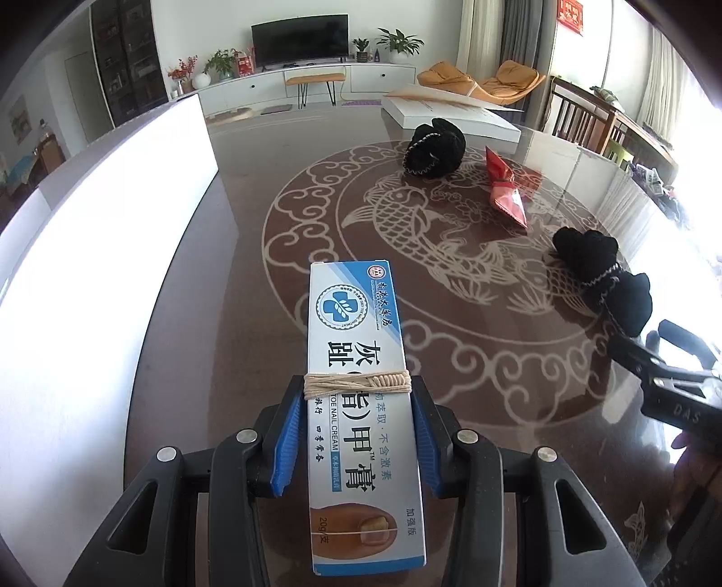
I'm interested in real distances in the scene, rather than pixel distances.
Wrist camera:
Between point 258,429 and point 214,372, the distance is 2.7 inches.
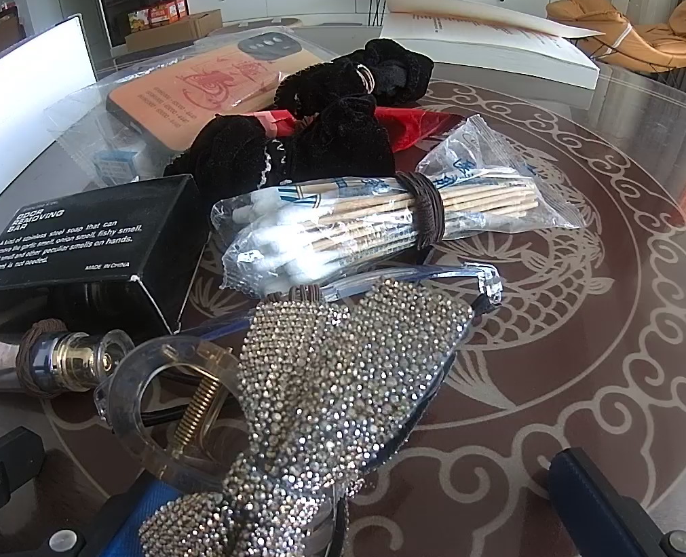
Between point 216,303 and point 57,387, the distance is 2.7 inches.
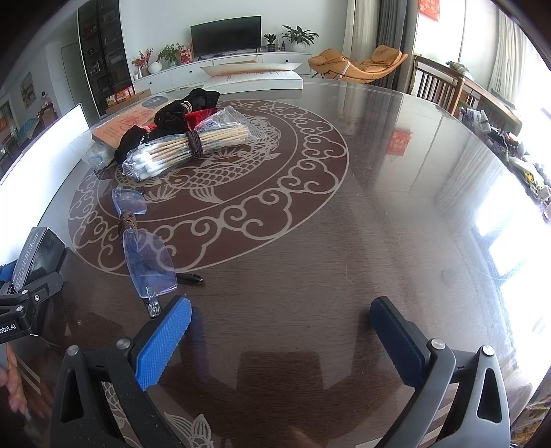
Between point 403,73 and point 387,135, the distance is 94.5 inches.
